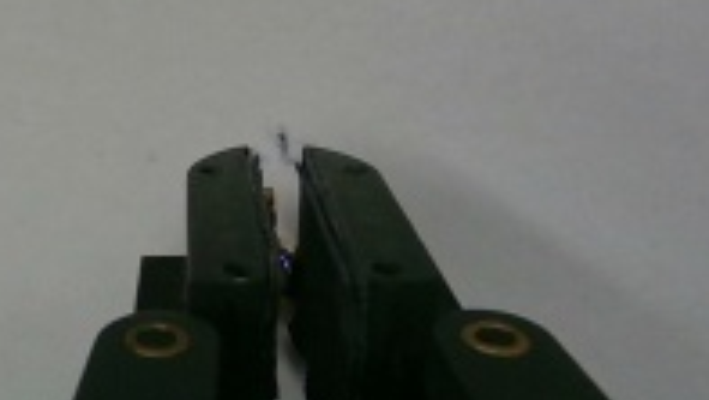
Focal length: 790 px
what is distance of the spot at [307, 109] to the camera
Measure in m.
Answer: roughly 0.13 meters
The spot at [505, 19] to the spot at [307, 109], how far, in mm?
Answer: roughly 35 millimeters
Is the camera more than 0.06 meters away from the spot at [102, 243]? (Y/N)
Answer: Y
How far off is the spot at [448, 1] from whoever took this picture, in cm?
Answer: roughly 13 centimeters
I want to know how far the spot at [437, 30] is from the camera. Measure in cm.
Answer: roughly 13 centimeters
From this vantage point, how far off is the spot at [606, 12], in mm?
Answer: roughly 130 millimeters
